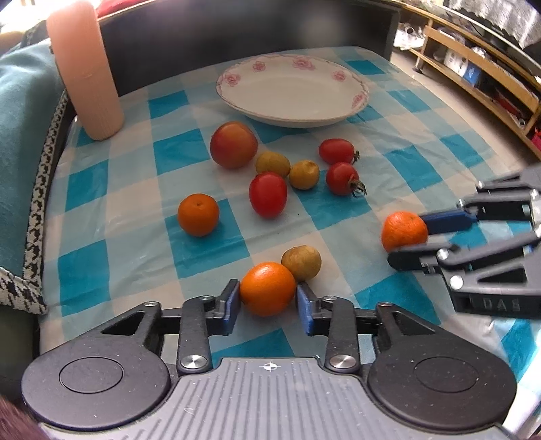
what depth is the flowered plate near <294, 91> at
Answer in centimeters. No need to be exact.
29
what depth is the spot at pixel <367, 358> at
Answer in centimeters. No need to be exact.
14
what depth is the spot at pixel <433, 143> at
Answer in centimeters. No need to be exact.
26
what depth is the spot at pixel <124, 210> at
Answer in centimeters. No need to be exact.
20
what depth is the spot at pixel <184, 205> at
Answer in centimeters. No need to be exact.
18
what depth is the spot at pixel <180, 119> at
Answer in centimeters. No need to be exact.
27
